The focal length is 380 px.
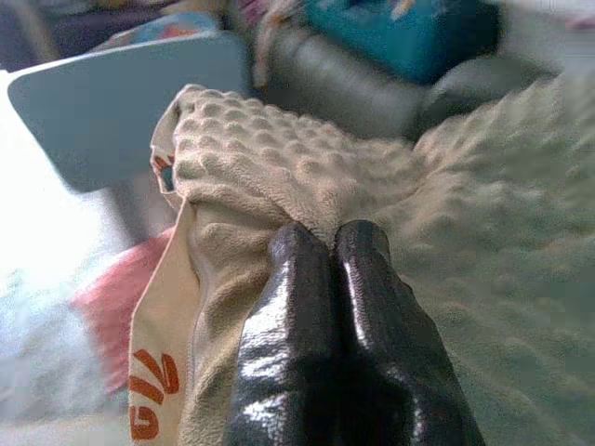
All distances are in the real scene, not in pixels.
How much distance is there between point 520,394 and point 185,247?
0.103 m

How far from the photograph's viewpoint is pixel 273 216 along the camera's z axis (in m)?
0.111

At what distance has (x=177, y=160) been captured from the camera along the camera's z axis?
0.145m

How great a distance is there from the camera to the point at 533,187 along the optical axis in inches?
6.05

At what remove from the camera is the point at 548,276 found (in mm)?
115

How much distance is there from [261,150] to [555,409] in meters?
0.115

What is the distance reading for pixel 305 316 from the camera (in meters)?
0.062

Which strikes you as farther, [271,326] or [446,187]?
[446,187]

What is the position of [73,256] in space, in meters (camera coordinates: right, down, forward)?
(-0.665, 0.099, 1.098)

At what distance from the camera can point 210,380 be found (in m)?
0.085

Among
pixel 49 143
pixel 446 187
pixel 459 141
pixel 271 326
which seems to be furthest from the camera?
pixel 49 143

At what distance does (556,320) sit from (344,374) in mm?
74

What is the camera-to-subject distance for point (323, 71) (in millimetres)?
1128

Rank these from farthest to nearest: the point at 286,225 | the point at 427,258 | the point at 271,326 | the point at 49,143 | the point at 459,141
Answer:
the point at 49,143, the point at 459,141, the point at 427,258, the point at 286,225, the point at 271,326

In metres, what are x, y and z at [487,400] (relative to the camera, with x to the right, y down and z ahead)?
(0.041, 0.039, 0.083)

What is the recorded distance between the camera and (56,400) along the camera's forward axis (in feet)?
2.709

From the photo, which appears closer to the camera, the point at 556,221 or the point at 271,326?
the point at 271,326

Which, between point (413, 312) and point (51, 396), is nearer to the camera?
point (413, 312)

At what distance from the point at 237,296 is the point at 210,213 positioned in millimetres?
32

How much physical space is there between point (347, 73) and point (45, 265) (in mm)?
1014

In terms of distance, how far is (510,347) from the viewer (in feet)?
0.305

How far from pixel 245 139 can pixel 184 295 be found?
6.7cm

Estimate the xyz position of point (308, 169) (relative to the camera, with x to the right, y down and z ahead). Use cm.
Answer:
(0.2, -1.8, 12.9)
